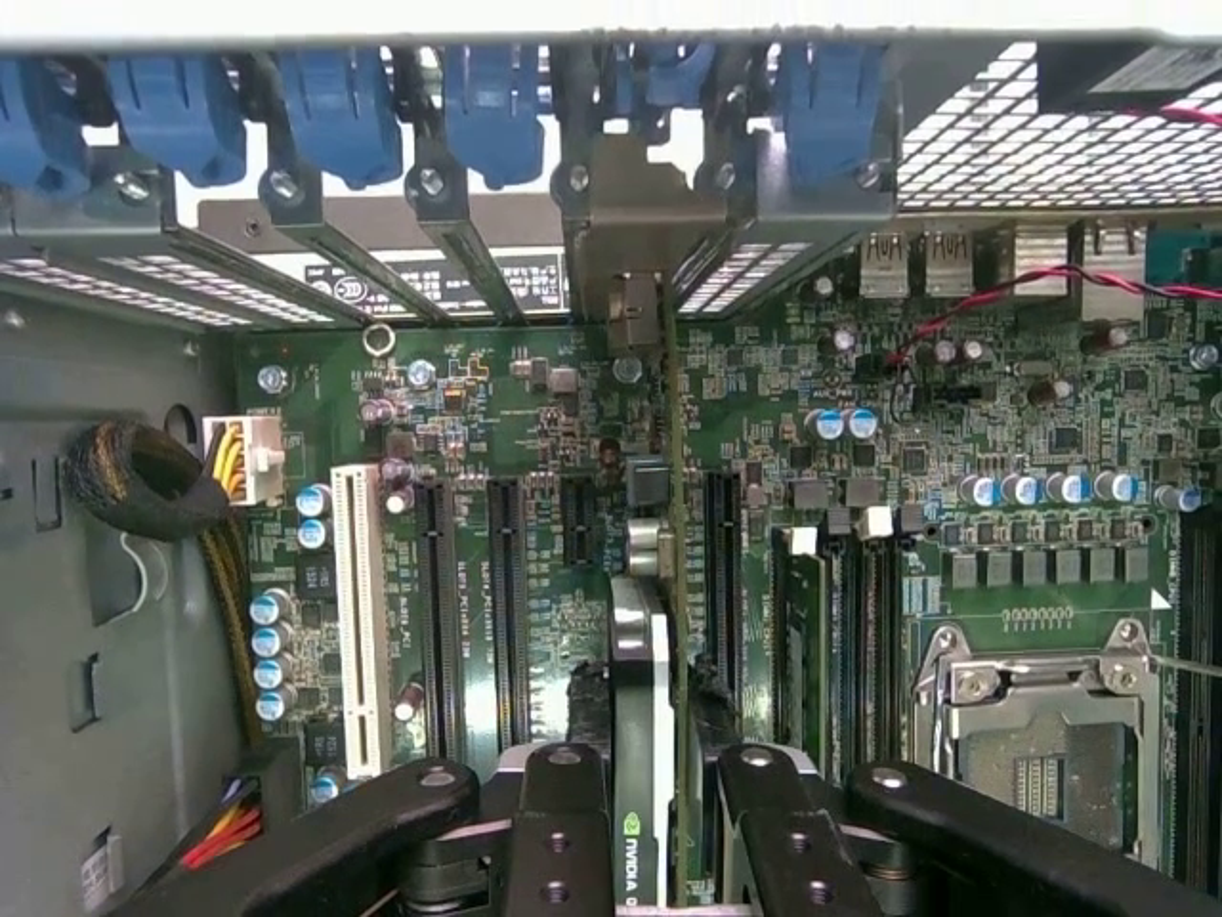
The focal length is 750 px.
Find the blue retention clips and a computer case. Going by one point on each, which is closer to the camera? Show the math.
Blue retention clips: pixel (344, 106), depth ≈ 9.0 cm
Computer case: pixel (115, 575), depth ≈ 16.7 cm
Comparison: 9.0 < 16.7
Answer: blue retention clips
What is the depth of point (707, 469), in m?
0.22
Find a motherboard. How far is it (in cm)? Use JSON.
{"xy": [1068, 438], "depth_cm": 22.0}
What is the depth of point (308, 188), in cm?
10.4
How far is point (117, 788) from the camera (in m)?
0.16
